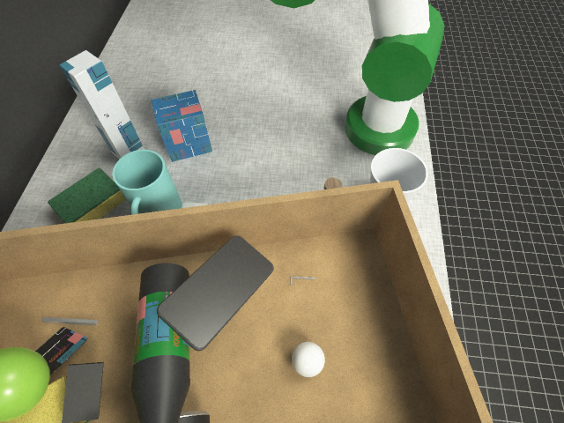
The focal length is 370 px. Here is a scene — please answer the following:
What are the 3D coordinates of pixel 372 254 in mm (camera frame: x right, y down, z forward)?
(141, 67, 583)

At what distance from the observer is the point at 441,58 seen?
2222mm

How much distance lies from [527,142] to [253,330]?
6.341 ft

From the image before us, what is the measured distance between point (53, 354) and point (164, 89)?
53.8cm

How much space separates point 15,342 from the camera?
20.32 inches

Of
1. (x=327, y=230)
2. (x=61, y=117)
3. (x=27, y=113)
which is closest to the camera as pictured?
(x=327, y=230)

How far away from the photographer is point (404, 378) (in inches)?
19.29

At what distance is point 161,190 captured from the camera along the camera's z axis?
21.42 inches

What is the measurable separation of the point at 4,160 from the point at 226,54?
48.8cm

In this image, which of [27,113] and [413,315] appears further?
[27,113]

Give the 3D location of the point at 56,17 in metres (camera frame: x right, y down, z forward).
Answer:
(-0.442, -0.382, 0.732)

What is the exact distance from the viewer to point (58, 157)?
691 mm

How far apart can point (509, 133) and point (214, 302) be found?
1994mm

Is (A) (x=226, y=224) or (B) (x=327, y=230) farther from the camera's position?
(B) (x=327, y=230)

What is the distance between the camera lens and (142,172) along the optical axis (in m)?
0.591

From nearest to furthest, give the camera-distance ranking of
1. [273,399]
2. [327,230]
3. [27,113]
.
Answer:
[273,399] → [327,230] → [27,113]

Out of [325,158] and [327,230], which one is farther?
[325,158]

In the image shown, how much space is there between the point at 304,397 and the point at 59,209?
1.529ft

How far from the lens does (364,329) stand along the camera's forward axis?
52.3 cm

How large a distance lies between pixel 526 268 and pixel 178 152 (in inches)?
59.16

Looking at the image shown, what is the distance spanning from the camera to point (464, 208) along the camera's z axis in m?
1.677

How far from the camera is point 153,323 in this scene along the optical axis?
0.410 metres

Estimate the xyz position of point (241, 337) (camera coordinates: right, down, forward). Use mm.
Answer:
(-56, 176, 518)
